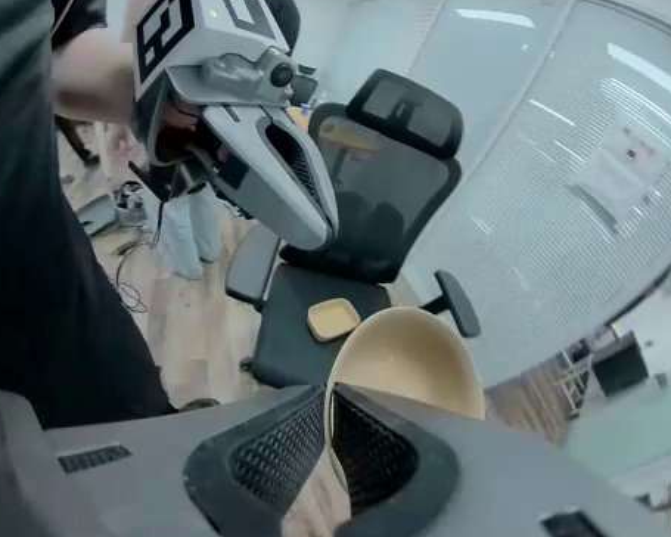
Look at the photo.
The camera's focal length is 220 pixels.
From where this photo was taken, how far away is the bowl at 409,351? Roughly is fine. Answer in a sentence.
Its depth is about 138 mm.
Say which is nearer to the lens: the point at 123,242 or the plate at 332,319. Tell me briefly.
The plate at 332,319, I think.
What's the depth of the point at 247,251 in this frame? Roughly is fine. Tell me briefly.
Depth: 465 mm.
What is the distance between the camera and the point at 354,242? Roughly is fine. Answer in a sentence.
It's 807 mm away.
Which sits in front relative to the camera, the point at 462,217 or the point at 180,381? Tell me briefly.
the point at 180,381
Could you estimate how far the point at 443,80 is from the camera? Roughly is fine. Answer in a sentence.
Its depth is about 1366 mm.
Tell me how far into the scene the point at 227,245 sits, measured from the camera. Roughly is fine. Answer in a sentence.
It's about 1412 mm away.
